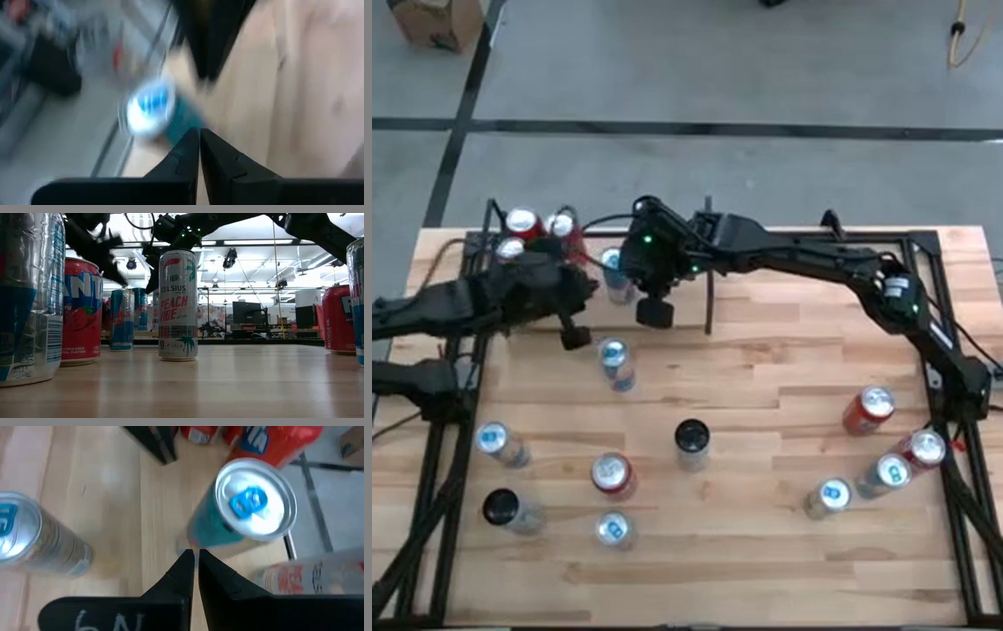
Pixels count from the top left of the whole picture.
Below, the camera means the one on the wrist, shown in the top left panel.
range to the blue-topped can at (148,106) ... 14.4 cm.
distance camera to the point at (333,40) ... 28.4 cm.
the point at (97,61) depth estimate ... 19.2 cm.
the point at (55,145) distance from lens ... 195.9 cm.
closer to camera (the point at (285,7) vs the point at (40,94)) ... The point at (285,7).
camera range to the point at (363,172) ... 20.6 cm.
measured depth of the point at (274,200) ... 3.7 cm.
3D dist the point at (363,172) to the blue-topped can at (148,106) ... 23.0 cm.
